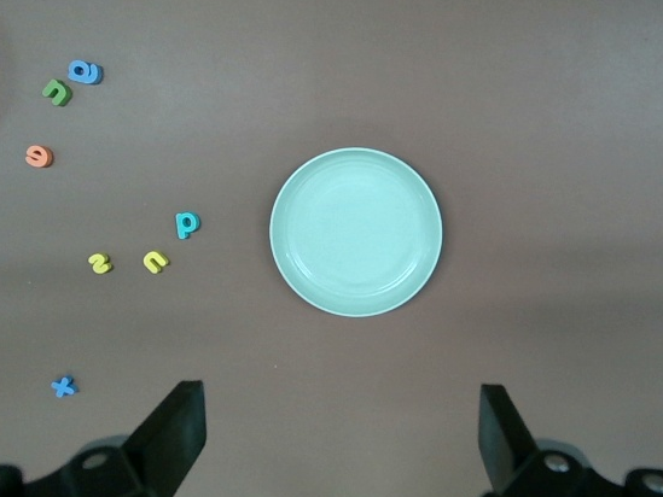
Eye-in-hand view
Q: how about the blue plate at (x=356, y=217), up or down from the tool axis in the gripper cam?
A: up
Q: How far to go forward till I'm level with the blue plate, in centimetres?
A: 39.7
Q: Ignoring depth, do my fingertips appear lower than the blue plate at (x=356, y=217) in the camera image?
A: yes
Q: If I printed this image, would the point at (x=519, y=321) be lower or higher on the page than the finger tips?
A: higher
